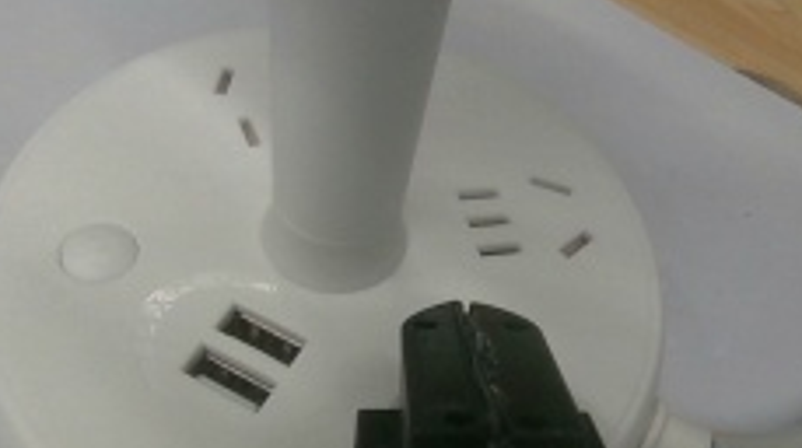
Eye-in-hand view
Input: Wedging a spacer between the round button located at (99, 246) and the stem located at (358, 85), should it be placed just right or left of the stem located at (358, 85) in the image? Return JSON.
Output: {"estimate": "left"}
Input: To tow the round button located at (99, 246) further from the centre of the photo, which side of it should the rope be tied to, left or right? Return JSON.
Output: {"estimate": "left"}
